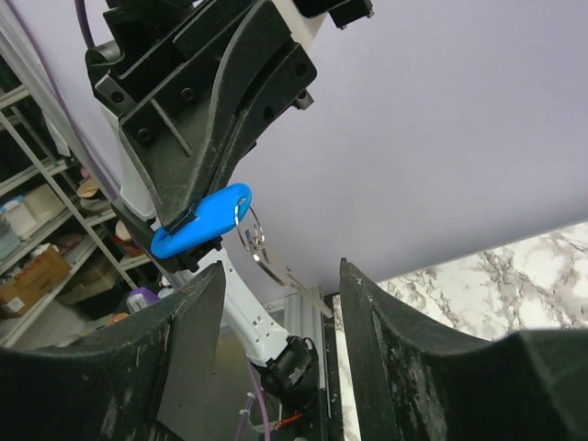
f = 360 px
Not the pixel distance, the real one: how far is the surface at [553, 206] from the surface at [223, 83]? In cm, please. 84.5
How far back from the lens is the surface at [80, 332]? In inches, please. 104.3
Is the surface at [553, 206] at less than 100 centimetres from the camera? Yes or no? Yes
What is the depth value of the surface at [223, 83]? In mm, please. 163
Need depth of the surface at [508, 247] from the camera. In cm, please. 75.6
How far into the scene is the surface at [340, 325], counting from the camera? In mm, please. 765
